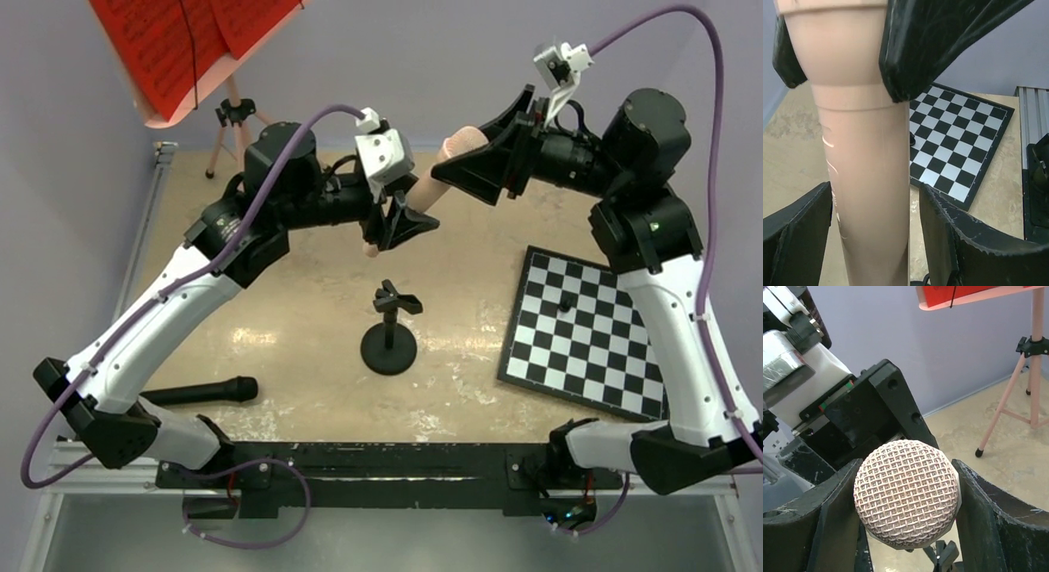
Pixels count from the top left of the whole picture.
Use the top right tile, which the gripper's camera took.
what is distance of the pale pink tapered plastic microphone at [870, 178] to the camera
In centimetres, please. 9.3 cm.
